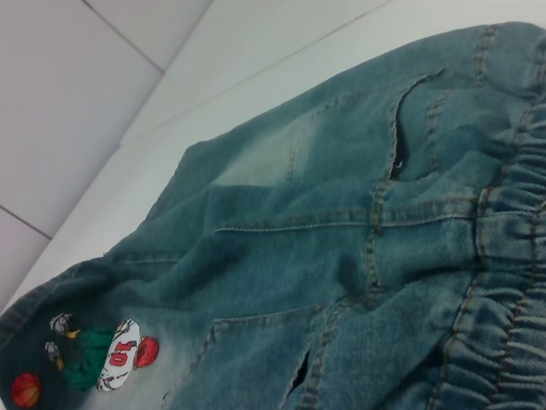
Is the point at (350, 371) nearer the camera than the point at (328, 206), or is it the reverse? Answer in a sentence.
Between the point at (328, 206) and the point at (350, 371), the nearer to the camera turns out to be the point at (350, 371).
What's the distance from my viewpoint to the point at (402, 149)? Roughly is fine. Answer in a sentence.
Measured from the camera, the point at (402, 149) is 338 millimeters away.
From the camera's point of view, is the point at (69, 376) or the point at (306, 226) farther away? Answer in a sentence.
Ranking the point at (306, 226) and the point at (69, 376) by depth, the farther comes out as the point at (69, 376).
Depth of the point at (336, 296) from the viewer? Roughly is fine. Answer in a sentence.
The point at (336, 296) is at a depth of 303 millimeters.
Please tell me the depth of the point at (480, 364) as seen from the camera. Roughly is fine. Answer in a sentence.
The depth of the point at (480, 364) is 218 millimeters.
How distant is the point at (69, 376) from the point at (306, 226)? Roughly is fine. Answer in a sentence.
Measured in 3D, the distance from the point at (306, 226) to the point at (69, 376) is 270 millimeters.
